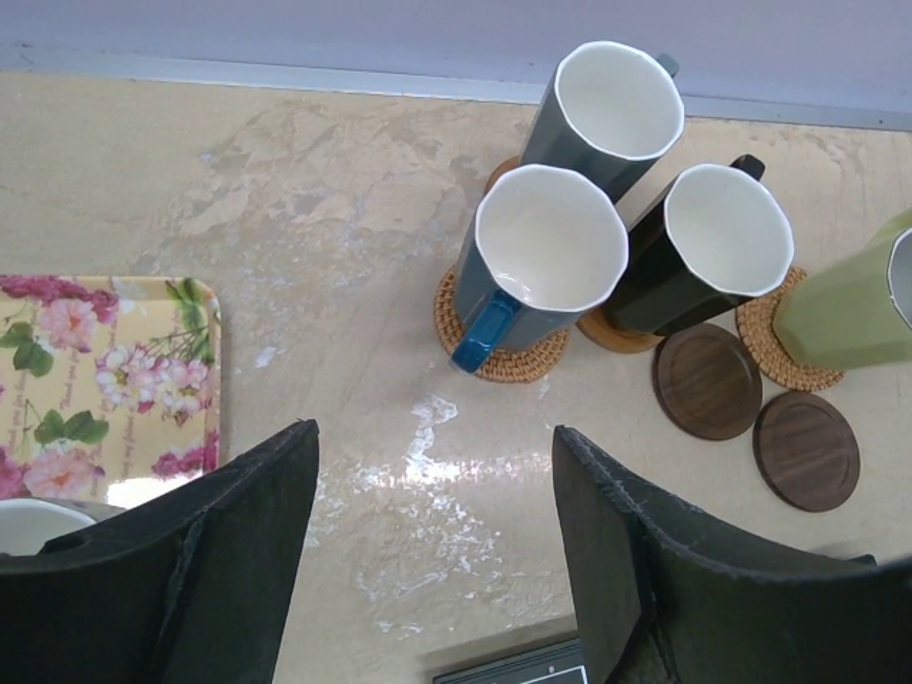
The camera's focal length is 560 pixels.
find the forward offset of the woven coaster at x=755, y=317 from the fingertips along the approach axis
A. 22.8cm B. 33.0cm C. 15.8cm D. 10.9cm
A
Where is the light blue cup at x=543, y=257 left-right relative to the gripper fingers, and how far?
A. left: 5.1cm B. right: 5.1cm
B
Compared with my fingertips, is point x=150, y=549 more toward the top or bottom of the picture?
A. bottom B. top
A
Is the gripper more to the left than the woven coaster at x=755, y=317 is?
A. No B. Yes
B
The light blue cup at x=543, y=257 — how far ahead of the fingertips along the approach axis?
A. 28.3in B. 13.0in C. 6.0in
C
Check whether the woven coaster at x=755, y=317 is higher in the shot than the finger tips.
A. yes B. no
A
